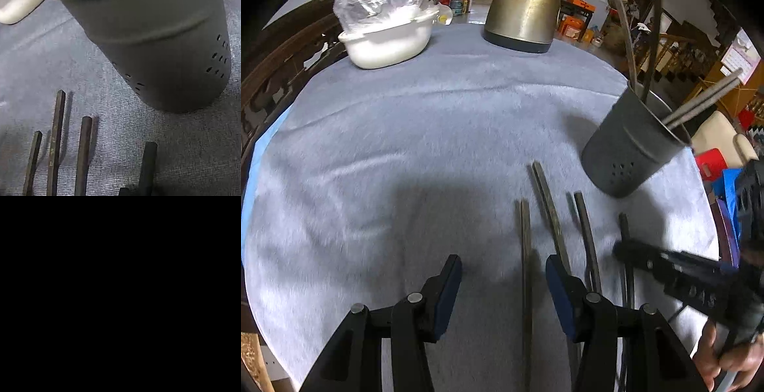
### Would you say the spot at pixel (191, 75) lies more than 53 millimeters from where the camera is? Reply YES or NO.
YES.

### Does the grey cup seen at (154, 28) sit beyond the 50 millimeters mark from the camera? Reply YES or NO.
YES.

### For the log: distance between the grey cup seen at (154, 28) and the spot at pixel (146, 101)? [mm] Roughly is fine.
64

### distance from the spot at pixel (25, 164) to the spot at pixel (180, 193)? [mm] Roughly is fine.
140

